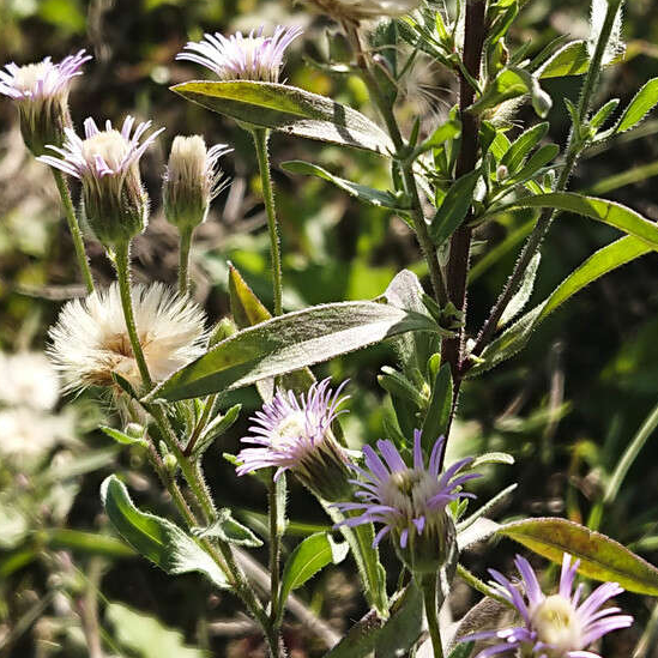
Query: Tell me the distance from the viewpoint to the purple ray floret near (554, 625).
A) 5.6 centimeters
B) 19.3 centimeters
C) 10.4 centimeters
Result: B
